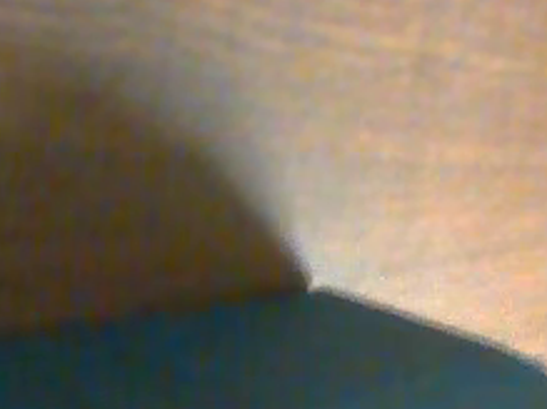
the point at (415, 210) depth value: 0.356 meters
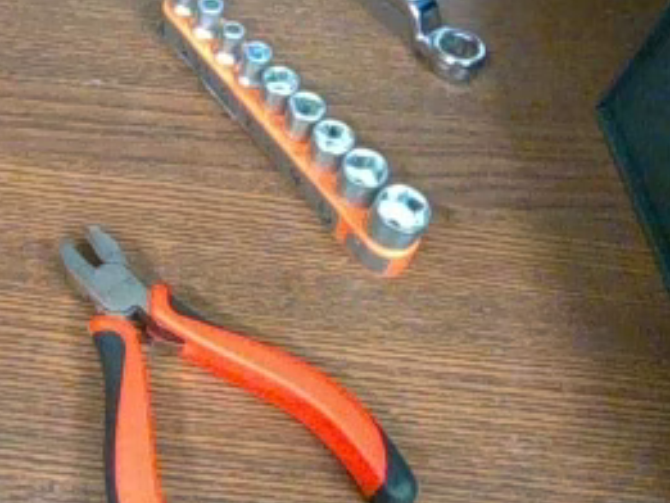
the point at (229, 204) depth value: 0.250 meters
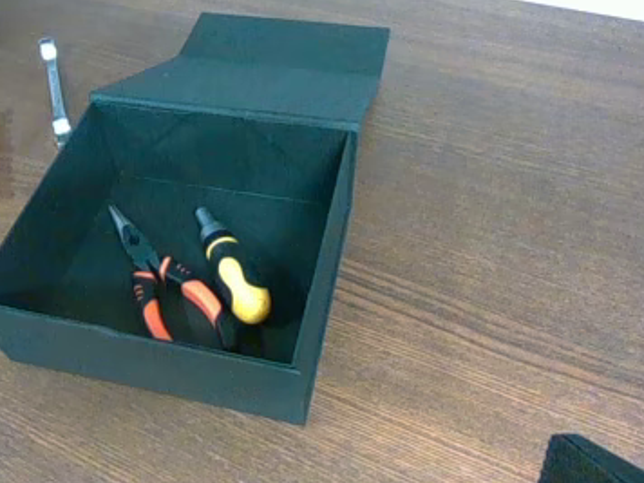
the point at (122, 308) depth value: 0.403 meters
